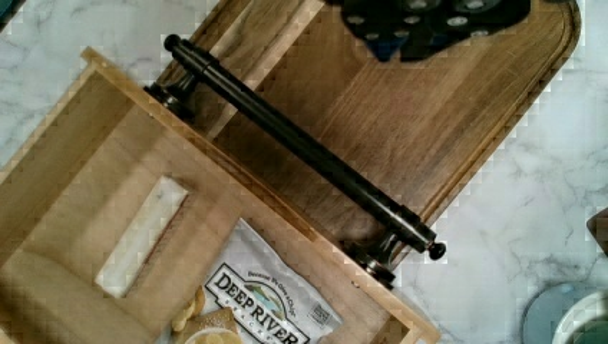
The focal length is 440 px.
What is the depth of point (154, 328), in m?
0.433
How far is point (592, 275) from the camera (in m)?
0.423
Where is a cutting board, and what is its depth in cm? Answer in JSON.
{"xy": [400, 135], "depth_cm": 43.8}
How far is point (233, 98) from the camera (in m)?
0.387
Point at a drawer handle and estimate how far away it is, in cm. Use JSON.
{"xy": [301, 146], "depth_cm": 37.4}
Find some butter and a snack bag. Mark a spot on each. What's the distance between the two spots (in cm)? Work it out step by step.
Butter: at (142, 237), depth: about 41.2 cm
Snack bag: at (268, 297), depth: about 39.3 cm
Gap across the image: about 12.9 cm
Depth gap = 41.2 - 39.3 = 1.9 cm
Distance = sqrt(gap across the image^2 + depth gap^2) = sqrt(12.9^2 + 1.9^2) = 13.0 cm
